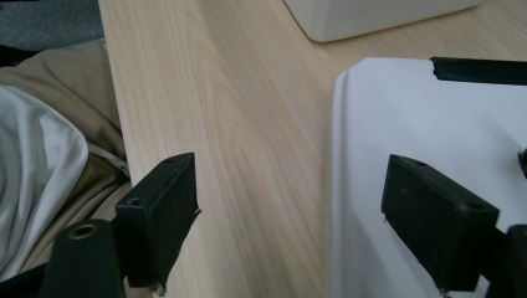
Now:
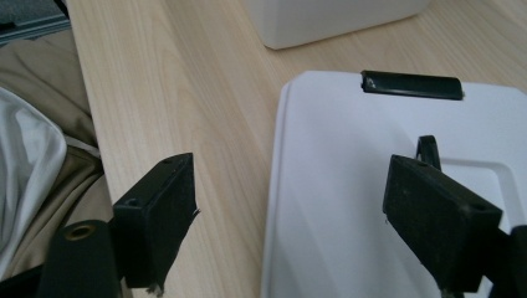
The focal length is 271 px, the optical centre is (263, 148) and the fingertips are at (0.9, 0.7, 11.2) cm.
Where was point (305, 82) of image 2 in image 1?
[365, 69]
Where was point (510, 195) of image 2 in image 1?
out of view
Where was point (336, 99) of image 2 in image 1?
[405, 88]
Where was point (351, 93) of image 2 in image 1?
[422, 81]
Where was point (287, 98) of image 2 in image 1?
[345, 87]
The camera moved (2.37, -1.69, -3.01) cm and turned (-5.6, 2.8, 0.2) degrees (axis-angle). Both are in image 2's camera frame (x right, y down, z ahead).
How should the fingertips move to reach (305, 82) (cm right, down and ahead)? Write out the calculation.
Match in image 1: (365, 69)
Lens distortion: small
Corrected for the turn = (365, 69) rotated by (5.6, -2.8, -0.2) degrees = (353, 41)
Disparity in x = 353 − 305 = 48 px
Pixels from centre = 353 − 263 = 90 px
Depth = (focal length × move right − pixels from centre × move ahead) / disparity = (271 × 2.37 − 90 × (-3.01)) / 48 = (642.27 − (-270.9)) / 48 = 913.17 / 48 = 19.0 cm
Right of the camera = (x − centre x) × depth / focal length = (305 − 263) × 19.0 / 271 = 2.9 cm
Down from the camera = (y − centre y) × depth / focal length = (82 − 148) × 19.0 / 271 = -4.6 cm
Offset = (right, down, depth) − fingertips = (2.9, -4.6, 19.0) − (0.9, 0.7, 11.2) = (2.0, -5.3, 7.8) cm
Is that point where the fingertips would close? no
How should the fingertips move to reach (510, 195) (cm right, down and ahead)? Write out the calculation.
Match in image 1: out of view, so can't triangulate
Depth ≈ 16.2 cm
Right of the camera = (x − centre x) × depth / focal length = (510 − 263) × 16.2 / 271 = 14.8 cm
Down from the camera = (y − centre y) × depth / focal length = (195 − 148) × 16.2 / 271 = 2.8 cm
Offset = (right, down, depth) − fingertips = (14.8, 2.8, 16.2) − (0.9, 0.7, 11.2) = (13.9, 2.1, 5.0) cm
Is that point where the fingertips would close? no
